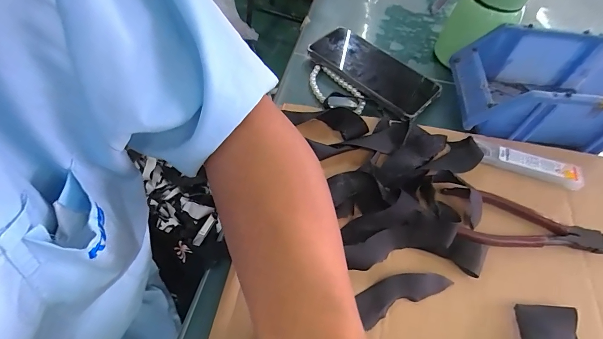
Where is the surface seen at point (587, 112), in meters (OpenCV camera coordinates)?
(0.285, -0.057, 0.318)

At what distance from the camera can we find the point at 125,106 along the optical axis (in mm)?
156

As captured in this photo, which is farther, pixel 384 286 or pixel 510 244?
pixel 510 244

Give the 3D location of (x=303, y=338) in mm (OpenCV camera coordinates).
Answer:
(1, 77, 144)

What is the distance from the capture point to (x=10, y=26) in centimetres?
12.6

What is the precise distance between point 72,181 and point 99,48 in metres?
0.09

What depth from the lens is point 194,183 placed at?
107.4 centimetres

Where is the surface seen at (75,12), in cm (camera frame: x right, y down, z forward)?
(-9.3, -6.5, 13.1)

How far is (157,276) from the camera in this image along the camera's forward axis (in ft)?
1.29

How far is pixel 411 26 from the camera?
0.49m

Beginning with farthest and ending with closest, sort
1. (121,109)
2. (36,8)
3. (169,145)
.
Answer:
(169,145)
(121,109)
(36,8)

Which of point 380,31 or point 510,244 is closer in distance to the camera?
point 510,244

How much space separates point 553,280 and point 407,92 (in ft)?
0.78

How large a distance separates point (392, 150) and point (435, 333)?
0.17 meters

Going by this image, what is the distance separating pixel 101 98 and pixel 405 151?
26.5 centimetres

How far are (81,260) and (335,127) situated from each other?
9.68 inches

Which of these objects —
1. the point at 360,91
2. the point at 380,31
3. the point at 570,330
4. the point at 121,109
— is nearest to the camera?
the point at 121,109

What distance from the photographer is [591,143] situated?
347mm

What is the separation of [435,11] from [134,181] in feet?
1.81

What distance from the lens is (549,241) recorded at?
28.0 cm

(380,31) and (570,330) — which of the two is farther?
(380,31)

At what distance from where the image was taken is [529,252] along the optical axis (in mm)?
279

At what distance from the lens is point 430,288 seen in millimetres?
256
